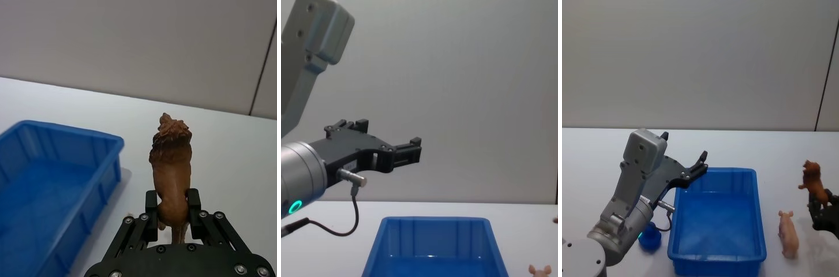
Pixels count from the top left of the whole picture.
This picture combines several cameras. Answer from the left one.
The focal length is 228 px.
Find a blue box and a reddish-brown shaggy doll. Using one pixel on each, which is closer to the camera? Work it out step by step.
Blue box: pixel (57, 135), depth ~ 35.0 cm
Reddish-brown shaggy doll: pixel (172, 165), depth ~ 17.0 cm
Comparison: 17.0 < 35.0
Closer to the camera: reddish-brown shaggy doll
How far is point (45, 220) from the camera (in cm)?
29.8
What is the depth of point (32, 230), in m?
0.287
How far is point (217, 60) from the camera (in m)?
0.480
